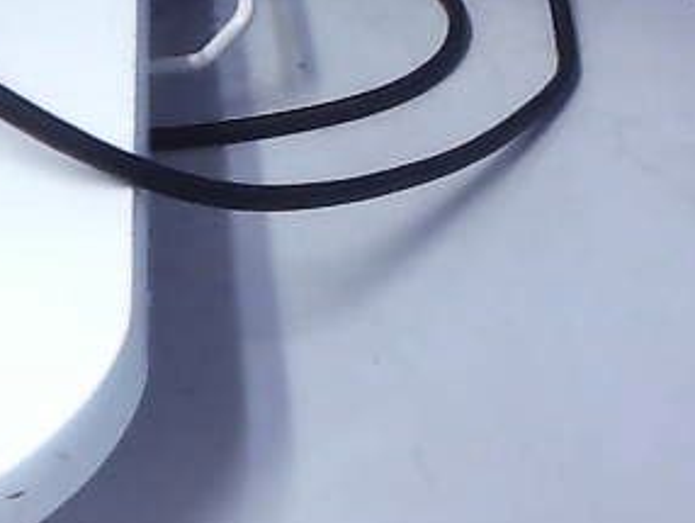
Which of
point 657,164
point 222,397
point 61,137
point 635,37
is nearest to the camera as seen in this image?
point 61,137

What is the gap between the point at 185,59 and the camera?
0.345 meters

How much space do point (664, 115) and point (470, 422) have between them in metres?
0.145

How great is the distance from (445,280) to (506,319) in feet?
0.065

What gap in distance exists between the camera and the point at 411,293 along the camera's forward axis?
299mm

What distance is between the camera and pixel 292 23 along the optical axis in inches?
15.78

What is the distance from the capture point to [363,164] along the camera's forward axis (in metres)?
0.339

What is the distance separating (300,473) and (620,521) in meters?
0.069

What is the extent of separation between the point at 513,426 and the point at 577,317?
0.042 meters

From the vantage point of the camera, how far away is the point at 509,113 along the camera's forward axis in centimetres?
36.2

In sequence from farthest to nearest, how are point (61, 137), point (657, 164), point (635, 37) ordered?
point (635, 37)
point (657, 164)
point (61, 137)

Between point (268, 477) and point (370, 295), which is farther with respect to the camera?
point (370, 295)

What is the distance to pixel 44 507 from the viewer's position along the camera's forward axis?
18.7 centimetres

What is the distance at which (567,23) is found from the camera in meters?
0.394

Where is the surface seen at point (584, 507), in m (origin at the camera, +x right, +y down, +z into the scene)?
(0.050, 0.052, 0.252)

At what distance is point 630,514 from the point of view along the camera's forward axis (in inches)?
9.89

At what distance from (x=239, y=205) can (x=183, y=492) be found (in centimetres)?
6.5

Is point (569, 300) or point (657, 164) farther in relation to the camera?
point (657, 164)

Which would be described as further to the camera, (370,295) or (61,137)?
(370,295)

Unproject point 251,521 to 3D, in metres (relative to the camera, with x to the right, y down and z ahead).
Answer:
(-0.021, 0.056, 0.244)

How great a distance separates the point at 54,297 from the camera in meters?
0.210

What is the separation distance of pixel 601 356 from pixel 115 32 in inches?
5.83

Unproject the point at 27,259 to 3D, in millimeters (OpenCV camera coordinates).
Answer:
(-64, 0, 218)
